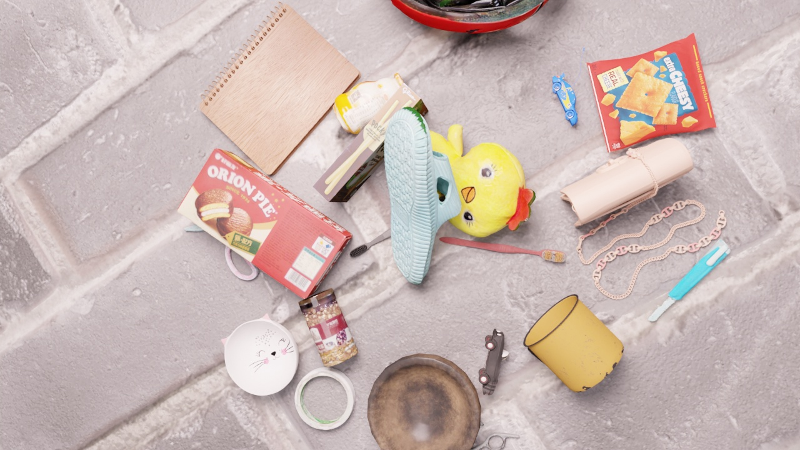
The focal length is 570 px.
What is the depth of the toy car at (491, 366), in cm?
83.3
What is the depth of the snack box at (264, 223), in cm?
85.5
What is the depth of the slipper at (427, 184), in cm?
77.4
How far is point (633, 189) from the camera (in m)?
0.698
